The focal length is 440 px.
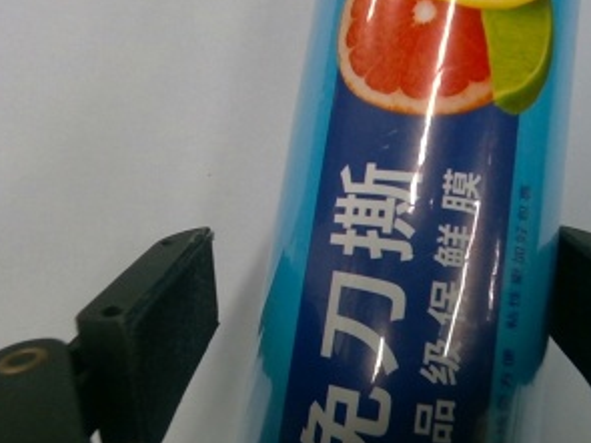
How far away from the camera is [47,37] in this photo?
149 millimetres

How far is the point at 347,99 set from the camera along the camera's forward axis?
75 mm

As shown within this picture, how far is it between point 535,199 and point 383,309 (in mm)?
28

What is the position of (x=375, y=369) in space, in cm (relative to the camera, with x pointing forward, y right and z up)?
(6.5, 1.2, -2.3)

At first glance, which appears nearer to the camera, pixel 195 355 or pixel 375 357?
pixel 375 357

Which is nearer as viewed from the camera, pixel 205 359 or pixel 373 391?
pixel 373 391

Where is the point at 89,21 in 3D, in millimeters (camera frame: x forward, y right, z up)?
(147, -67, 65)

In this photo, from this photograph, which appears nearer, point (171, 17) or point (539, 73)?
point (539, 73)

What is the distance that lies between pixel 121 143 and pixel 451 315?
0.115 m

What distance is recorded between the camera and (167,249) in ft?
0.283

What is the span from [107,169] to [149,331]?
0.086 m

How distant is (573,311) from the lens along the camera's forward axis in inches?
3.04

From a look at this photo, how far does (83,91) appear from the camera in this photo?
0.474 feet

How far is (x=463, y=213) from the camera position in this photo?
6.7 centimetres

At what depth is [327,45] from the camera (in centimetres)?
6.9

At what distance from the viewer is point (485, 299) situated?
6.5 centimetres

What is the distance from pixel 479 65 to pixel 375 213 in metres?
0.030

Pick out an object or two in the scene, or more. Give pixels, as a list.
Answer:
- cling-film roll (409, 235)
